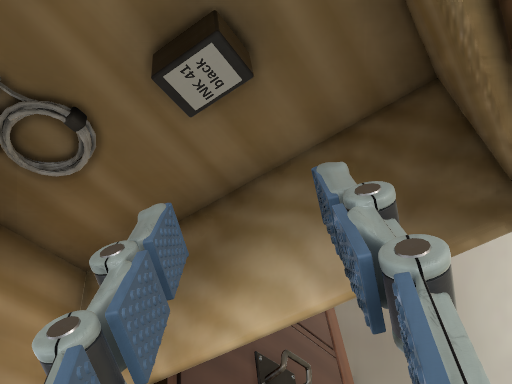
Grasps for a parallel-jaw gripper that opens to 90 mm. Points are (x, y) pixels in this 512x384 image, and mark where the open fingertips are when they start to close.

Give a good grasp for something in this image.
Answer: [[159, 19], [248, 86]]

